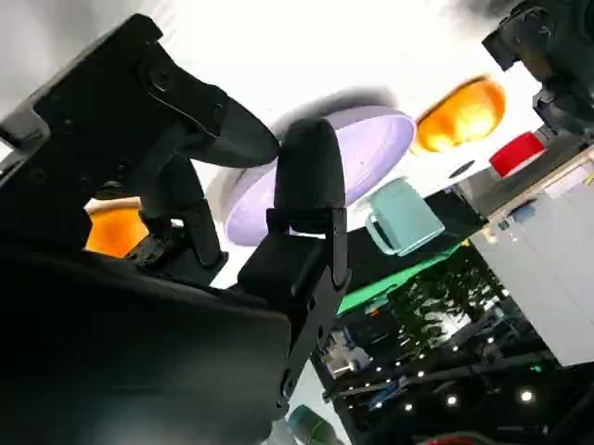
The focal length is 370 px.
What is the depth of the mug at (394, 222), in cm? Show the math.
True size: about 9.3 cm
Edge pixels: (373, 240), (423, 200)
Size in the image = sqrt((423 - 373)^2 + (240 - 200)^2) = 64 px
Depth = focal length * true size / size in the image = 370 * 9.3 / 64 = 53.8 cm
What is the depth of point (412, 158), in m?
0.480
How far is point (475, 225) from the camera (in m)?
1.165
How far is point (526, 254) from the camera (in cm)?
235.4
